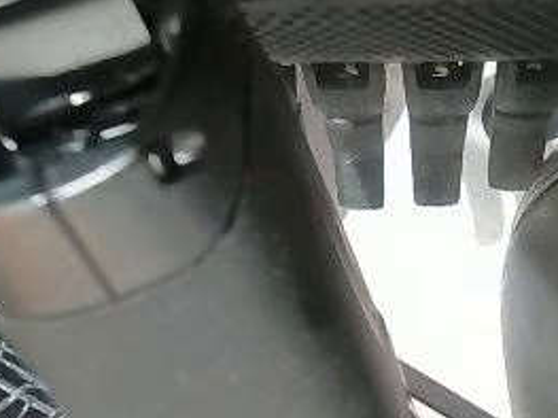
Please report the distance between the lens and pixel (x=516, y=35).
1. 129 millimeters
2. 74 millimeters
2
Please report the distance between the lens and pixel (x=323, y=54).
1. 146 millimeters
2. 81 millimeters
2
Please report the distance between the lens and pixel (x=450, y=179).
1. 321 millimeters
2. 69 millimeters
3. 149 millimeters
3
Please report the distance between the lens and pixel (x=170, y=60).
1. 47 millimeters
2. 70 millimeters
1
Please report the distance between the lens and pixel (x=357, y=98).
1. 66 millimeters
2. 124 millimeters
2
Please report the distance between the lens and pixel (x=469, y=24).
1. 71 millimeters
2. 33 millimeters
1
